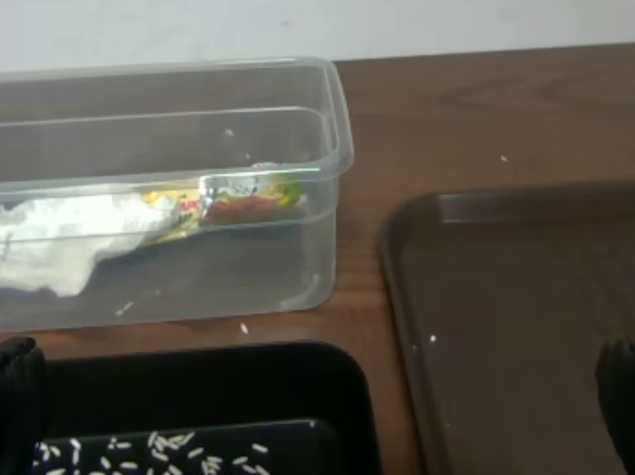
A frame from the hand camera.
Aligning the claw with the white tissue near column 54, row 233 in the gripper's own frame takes 4.9 inches to the left and 3.2 inches down.
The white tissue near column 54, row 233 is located 8.6 inches from the end effector's fingertips.
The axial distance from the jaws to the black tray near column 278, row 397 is 4.7 inches.
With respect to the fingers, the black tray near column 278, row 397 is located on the left.
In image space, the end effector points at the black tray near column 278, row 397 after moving down.
